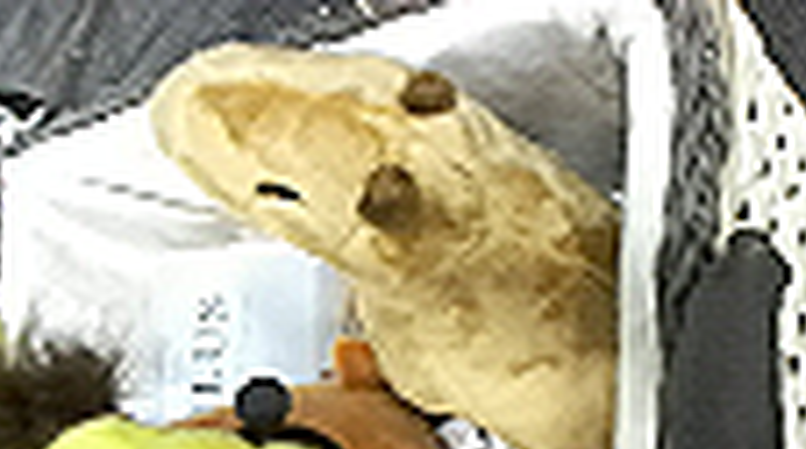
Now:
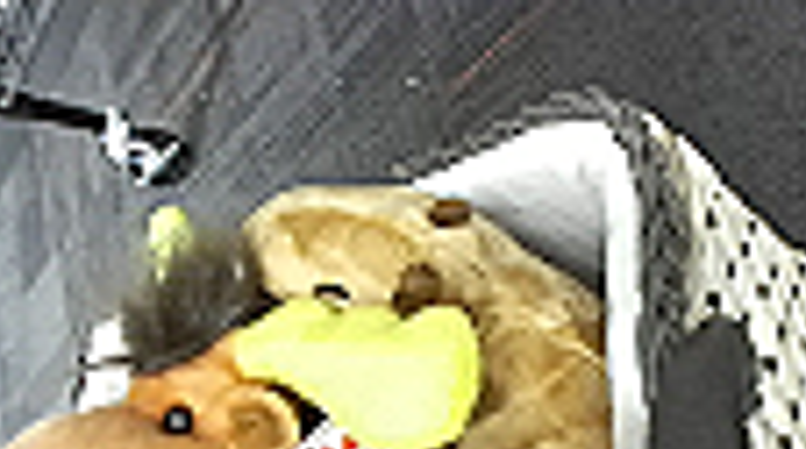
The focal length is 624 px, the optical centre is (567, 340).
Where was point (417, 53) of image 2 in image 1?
out of view
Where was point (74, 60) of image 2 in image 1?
out of view
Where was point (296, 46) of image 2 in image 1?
out of view
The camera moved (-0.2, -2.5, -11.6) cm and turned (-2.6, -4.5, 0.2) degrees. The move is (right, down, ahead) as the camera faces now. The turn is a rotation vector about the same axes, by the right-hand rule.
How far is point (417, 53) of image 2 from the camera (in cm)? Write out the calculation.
Same point in image 1: out of view, so can't triangulate
Depth ≈ 58.5 cm
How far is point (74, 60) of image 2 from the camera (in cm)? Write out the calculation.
Same point in image 1: out of view, so can't triangulate
Depth ≈ 110.5 cm
